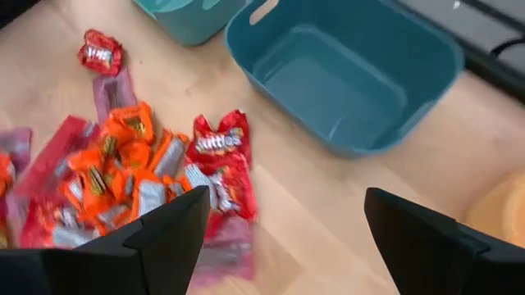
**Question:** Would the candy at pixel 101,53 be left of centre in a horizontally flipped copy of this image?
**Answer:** no

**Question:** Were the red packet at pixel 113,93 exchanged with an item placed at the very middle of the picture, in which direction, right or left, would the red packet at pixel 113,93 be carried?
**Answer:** right

